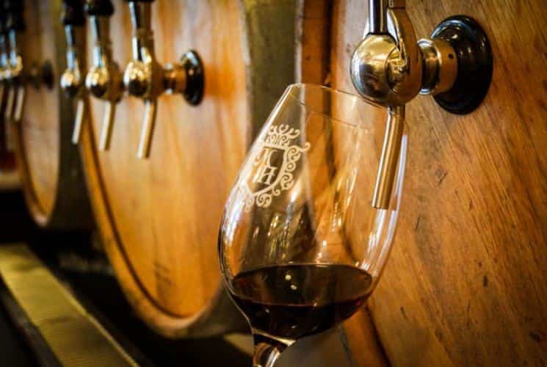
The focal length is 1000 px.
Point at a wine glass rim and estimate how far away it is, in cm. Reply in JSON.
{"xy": [339, 93], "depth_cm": 55.5}
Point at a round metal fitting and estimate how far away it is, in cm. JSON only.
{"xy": [466, 64], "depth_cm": 52.9}
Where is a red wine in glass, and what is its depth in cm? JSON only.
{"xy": [300, 298], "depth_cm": 54.1}
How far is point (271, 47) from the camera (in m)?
0.678
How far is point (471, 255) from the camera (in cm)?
55.5
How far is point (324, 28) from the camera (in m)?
0.632
